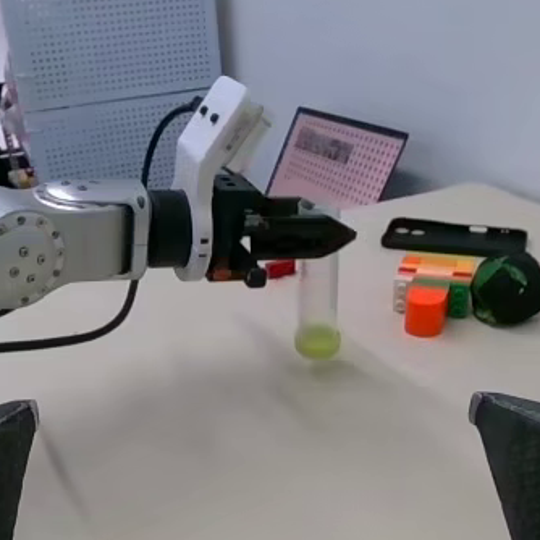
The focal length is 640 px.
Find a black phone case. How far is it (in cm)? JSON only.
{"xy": [405, 235], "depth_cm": 70.5}
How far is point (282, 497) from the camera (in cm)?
37.5
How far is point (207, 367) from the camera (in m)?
0.506
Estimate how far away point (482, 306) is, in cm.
52.4
